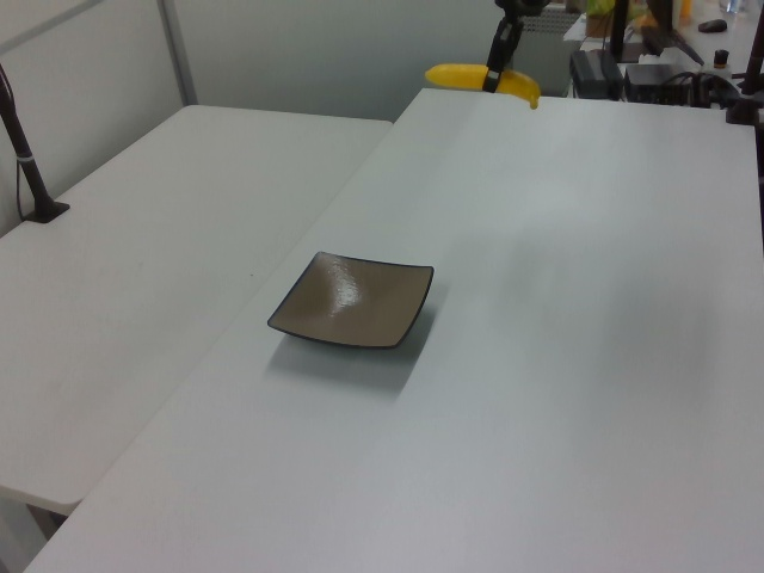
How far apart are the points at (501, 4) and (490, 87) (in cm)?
12.9
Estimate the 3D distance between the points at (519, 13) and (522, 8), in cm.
0.7
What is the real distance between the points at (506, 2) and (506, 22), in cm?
2.7
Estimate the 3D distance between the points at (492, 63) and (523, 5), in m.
0.095
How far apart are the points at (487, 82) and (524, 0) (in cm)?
13.8
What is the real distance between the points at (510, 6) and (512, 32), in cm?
3.8
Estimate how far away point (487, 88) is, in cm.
117.4
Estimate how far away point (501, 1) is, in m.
1.089
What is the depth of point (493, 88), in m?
1.166
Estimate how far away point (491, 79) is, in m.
1.157
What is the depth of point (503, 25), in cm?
109.6
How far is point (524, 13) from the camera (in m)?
1.085
